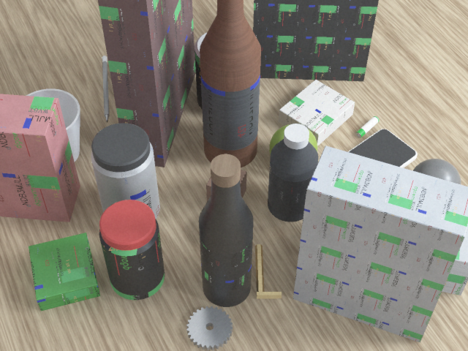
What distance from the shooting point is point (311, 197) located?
75.2 cm

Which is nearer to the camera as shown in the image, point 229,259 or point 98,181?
point 229,259

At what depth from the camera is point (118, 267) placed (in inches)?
33.56

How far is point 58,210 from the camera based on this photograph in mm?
966

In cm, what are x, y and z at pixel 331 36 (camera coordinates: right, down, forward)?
(14.2, -20.2, 109.0)

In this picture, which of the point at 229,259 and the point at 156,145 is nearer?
the point at 229,259

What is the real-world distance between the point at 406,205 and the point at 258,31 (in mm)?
450

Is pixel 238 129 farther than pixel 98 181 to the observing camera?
Yes

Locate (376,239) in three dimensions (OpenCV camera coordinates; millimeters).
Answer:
(145, 65, 763)

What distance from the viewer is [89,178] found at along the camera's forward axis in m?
1.033

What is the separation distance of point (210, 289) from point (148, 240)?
0.355 ft

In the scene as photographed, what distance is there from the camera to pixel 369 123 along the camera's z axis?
108.5cm

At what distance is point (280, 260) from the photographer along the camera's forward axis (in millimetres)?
948

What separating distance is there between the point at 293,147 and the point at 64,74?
44.8 centimetres

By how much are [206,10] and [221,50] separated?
1.305 ft

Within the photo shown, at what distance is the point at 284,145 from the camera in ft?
2.975

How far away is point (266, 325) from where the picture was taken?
2.921 ft
